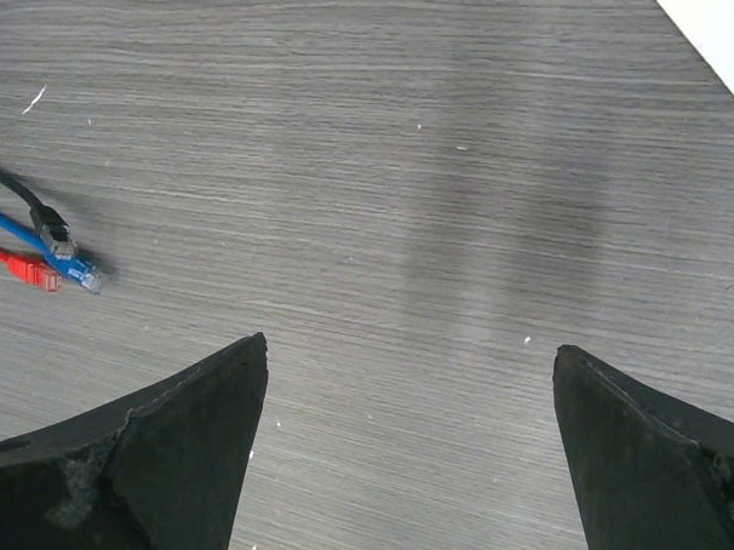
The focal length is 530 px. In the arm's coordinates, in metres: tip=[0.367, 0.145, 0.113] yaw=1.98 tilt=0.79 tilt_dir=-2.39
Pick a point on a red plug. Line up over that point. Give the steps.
Red plug: at (28, 267)
Spot straight below the gripper: (477, 299)
Error right in the picture ≈ -0.270 m
Error up in the picture ≈ 0.007 m
Picture right, in the arm's axes = (cos(yaw), sin(yaw)) = (cos(1.98), sin(1.98)) = (-0.398, 0.917)
Picture up, in the arm's axes = (-sin(yaw), cos(yaw)) = (-0.917, -0.398)
Move = error right × picture right + error up × picture up = -0.270 × (-0.398, 0.917) + 0.007 × (-0.917, -0.398) = (0.101, -0.250) m
New position = tip + move = (0.367, 0.145) + (0.101, -0.250) = (0.468, -0.105) m
Length of the move = √(0.101² + (-0.250)²) = 0.270 m
Lined up before the move (within 0.02 m)? 0.270 ≥ 0.02, so no
